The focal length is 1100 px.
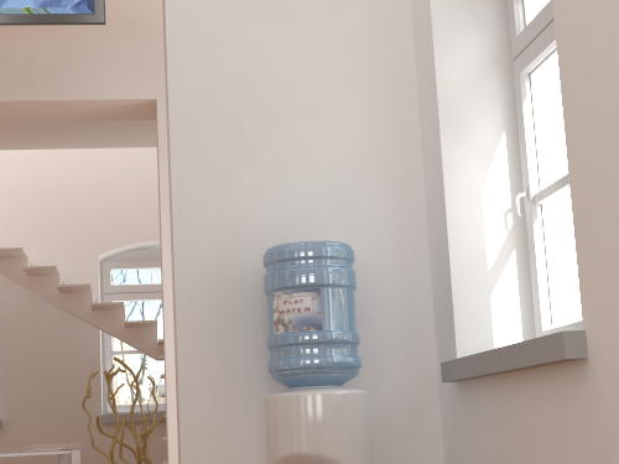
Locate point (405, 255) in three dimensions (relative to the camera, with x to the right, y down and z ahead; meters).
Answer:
(0.42, 0.10, 4.84)

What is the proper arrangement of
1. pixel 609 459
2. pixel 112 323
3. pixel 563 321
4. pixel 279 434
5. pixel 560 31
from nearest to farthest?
pixel 609 459, pixel 560 31, pixel 279 434, pixel 563 321, pixel 112 323

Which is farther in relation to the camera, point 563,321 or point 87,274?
point 87,274

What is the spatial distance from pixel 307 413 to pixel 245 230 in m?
0.94

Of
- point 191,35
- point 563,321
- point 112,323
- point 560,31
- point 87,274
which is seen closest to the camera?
point 560,31

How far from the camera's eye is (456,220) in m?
4.58

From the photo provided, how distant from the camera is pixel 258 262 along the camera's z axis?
4.73m

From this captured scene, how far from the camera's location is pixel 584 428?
320cm

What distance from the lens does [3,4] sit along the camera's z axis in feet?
15.4

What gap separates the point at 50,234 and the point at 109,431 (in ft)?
6.77

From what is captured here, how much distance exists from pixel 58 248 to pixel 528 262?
7236mm

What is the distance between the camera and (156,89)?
24.1 ft

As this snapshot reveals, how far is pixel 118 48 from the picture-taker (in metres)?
7.35

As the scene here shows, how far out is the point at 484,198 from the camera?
15.1ft

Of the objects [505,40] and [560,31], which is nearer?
[560,31]

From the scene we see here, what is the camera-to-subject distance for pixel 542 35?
4.36m

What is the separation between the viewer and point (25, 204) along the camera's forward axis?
11.0 m

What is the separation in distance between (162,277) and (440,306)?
2.85 m

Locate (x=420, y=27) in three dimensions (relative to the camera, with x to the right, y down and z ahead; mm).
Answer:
(489, -904, 4914)

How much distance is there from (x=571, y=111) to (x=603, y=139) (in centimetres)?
24

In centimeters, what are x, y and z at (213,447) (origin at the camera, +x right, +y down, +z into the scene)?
(-40, 90, 456)

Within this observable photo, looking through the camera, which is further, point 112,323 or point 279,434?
point 112,323

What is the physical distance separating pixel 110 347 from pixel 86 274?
32.3 inches
